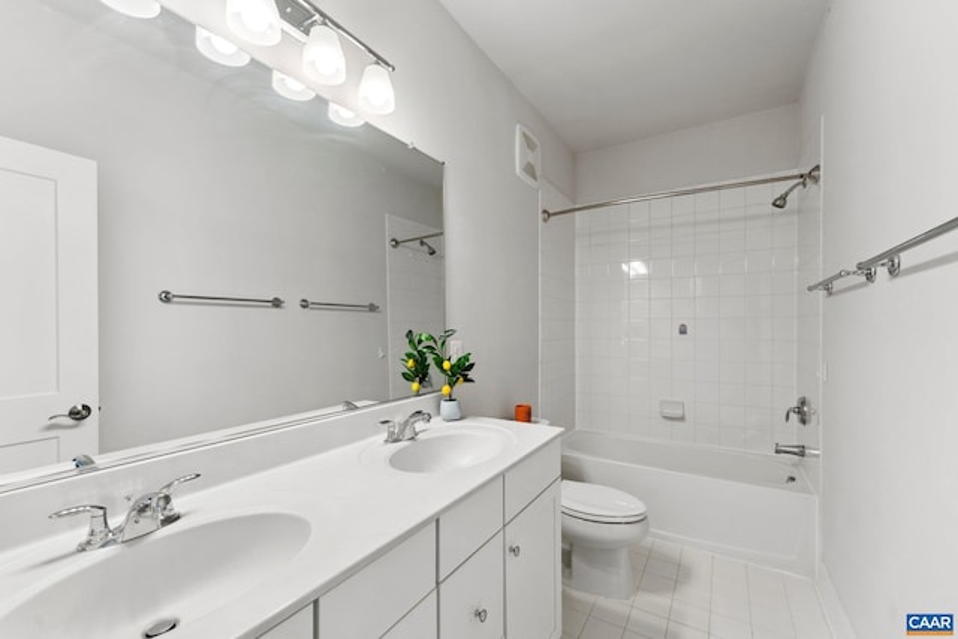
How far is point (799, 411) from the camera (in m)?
2.214
